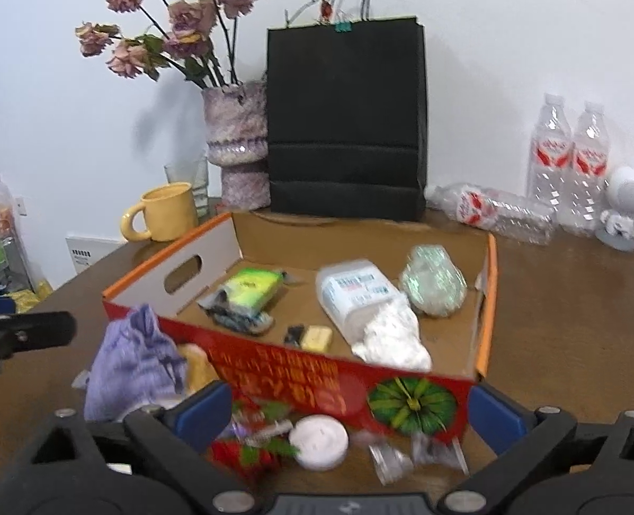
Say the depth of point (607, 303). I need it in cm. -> roughly 37.4 centimeters
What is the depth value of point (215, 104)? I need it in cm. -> roughly 64.6 centimeters
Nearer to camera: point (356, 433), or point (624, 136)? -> point (356, 433)
